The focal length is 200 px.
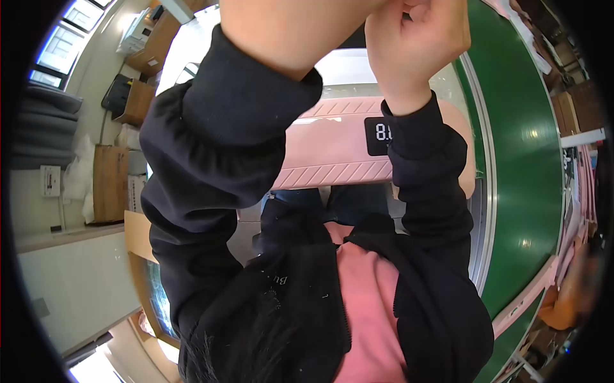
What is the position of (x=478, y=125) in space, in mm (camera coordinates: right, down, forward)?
(379, -145, 310)

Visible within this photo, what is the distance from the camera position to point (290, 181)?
0.29m

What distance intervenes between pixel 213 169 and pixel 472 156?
1.297ft

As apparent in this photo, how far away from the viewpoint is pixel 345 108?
0.27 meters

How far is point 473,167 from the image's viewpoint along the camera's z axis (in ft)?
0.89

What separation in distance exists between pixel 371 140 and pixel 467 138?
0.635 ft

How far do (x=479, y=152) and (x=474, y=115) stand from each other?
87 millimetres

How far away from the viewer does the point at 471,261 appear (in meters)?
0.35

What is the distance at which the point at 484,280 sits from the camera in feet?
1.03

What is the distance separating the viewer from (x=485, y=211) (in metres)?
0.32

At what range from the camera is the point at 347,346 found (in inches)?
5.46

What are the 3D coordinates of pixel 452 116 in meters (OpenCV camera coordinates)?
(0.244, -0.127, 0.261)

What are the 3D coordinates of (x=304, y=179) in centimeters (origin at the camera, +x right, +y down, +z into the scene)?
(-1.1, -1.4, 28.9)

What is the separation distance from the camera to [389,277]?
0.741 feet

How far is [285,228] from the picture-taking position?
0.43m
